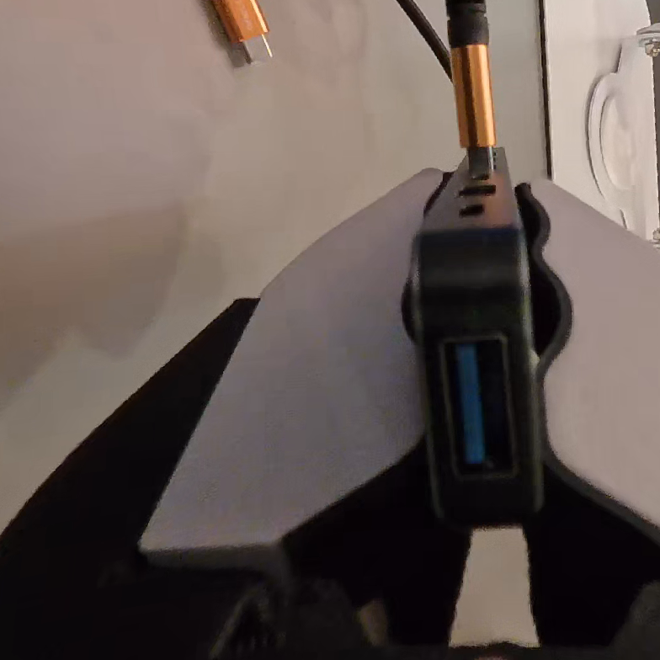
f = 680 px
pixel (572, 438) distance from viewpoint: 0.072 m
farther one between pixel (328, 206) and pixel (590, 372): pixel (328, 206)
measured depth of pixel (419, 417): 0.077 m
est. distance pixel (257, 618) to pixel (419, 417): 0.024 m
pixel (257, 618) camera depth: 0.067 m
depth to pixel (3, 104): 0.167 m
